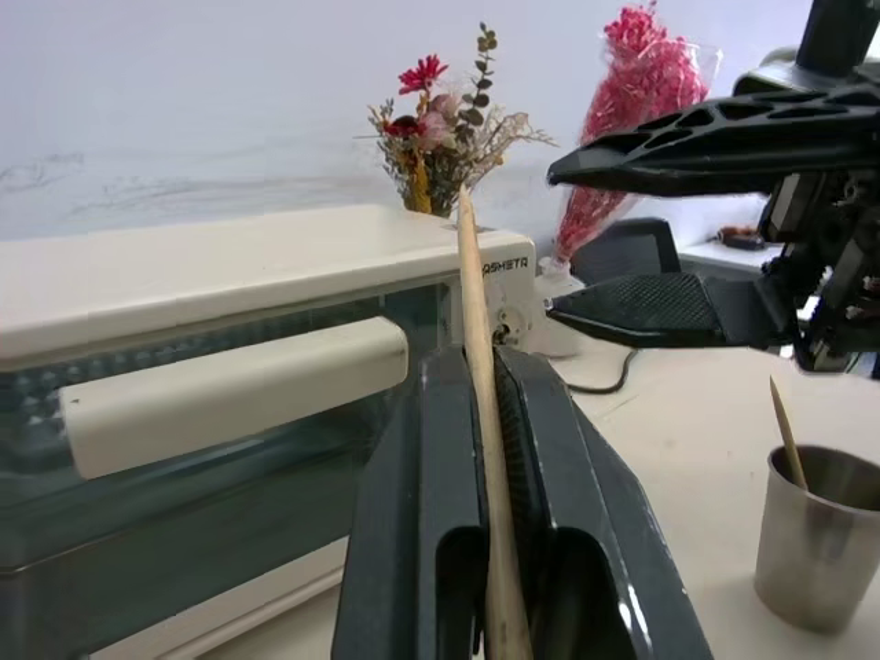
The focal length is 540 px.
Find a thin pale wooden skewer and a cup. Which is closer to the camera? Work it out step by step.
Thin pale wooden skewer: at (505, 608), depth ≈ 6.5 cm
Cup: at (820, 535), depth ≈ 26.8 cm
Depths: 6.5 < 26.8
Answer: thin pale wooden skewer
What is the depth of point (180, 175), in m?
0.650
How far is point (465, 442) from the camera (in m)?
0.066
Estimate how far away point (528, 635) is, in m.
0.064
